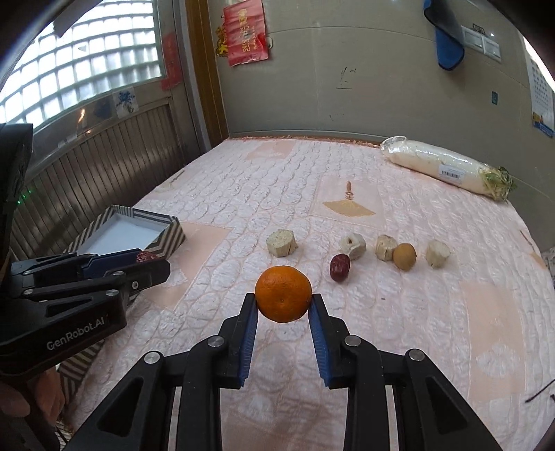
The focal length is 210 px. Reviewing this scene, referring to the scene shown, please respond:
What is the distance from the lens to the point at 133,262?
0.143 m

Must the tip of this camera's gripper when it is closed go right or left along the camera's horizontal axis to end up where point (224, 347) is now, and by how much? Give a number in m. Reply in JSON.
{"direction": "left", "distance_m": 0.022}

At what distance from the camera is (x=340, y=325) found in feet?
0.292

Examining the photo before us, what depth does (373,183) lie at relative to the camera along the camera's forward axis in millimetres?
340

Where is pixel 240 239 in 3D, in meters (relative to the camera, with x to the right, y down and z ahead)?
(-0.046, -0.008, 0.259)

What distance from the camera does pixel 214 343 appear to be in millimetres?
76

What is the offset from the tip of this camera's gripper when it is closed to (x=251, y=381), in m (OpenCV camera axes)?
(-0.022, 0.066, 0.010)

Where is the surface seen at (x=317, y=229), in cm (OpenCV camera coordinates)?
(4.8, -2.1, 26.1)

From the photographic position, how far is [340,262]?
19.6 cm

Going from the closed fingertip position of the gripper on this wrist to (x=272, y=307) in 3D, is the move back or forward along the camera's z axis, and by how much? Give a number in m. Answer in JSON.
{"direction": "back", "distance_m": 0.021}

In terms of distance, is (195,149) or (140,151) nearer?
(140,151)

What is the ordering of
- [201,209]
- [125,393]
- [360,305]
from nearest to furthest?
[125,393] → [360,305] → [201,209]

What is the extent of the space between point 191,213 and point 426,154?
1.475 feet

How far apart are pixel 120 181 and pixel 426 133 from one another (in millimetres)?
945

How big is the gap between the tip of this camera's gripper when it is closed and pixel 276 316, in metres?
0.020

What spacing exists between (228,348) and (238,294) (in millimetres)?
127

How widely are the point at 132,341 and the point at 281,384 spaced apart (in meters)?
0.153

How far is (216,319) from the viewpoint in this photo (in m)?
0.181

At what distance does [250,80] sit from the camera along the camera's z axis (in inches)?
23.36

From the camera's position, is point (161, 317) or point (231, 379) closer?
point (231, 379)

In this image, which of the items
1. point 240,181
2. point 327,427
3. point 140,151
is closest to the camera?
point 327,427

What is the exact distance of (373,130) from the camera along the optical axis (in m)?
0.587

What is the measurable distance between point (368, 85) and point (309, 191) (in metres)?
0.505

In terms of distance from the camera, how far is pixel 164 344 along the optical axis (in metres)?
0.163

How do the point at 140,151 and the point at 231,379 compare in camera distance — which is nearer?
the point at 231,379

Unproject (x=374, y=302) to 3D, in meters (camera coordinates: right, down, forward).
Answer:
(0.088, 0.052, 0.178)

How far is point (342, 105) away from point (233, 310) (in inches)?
27.23
